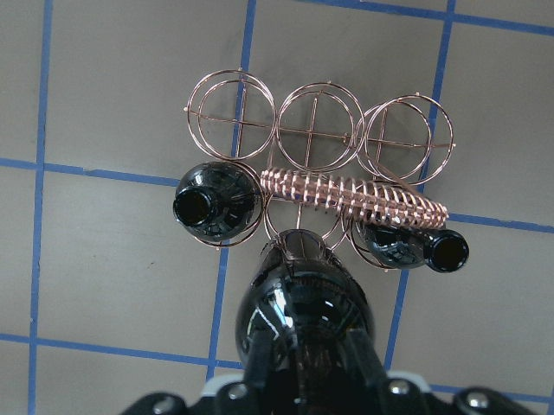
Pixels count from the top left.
Measured in 3D, the distance from point (522, 60) to the wine basket @ (313, 130) is 267 millimeters.
In terms of distance to the camera, between point (522, 60) and point (341, 181) the larger belongs to point (522, 60).
The vector from point (341, 181) to point (419, 135) has a length of 344 millimeters.
The camera's distance to the wine basket @ (313, 130) comes out to 499 millimeters.
The scene depth at point (97, 178) is 509 millimeters.
Point (518, 311) lies at roughly 535 millimeters from the camera.
The estimated distance from point (141, 105) to point (97, 178) is 109 millimeters.
The camera sees point (141, 105) at a depth of 495 millimeters.
